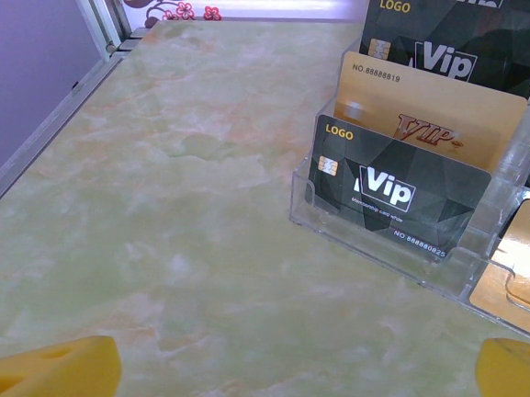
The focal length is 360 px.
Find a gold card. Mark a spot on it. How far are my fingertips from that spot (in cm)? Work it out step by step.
Where the fingertips would meet: pixel (297, 333), depth ≈ 9.5 cm
Gold card: pixel (431, 114), depth ≈ 17.0 cm
Ahead = object depth - fingertip depth = 17.0 - 9.5 = 7.5 cm
Right of the fingertips ≈ 6.4 cm
Down from the fingertips ≈ -8.0 cm
Total distance = sqrt(ahead^2 + right^2 + down^2) = sqrt(7.5^2 + 6.4^2 + (-8.0)^2) = 12.7 cm
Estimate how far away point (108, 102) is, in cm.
30.0
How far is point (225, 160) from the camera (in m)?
0.247
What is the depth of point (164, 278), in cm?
18.8
